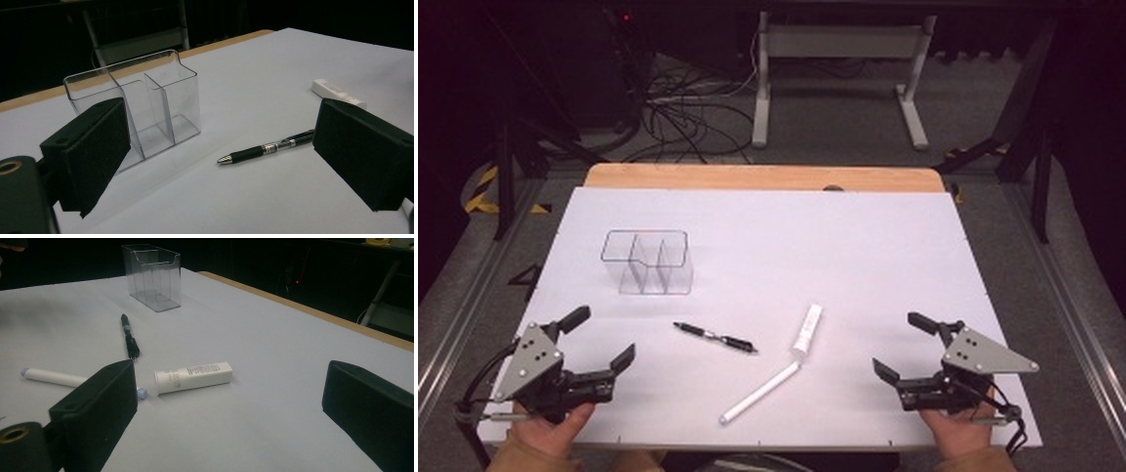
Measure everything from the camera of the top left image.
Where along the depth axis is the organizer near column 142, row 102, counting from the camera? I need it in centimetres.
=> Roughly 21.7 centimetres.
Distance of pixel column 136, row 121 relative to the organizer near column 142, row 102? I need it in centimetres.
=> Roughly 2.2 centimetres.
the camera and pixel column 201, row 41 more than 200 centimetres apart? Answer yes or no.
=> Yes.
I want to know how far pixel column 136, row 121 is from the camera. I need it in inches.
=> Roughly 8.8 inches.
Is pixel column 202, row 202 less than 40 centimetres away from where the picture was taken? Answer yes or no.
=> Yes.
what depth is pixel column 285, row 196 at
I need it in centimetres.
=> Roughly 20.5 centimetres.
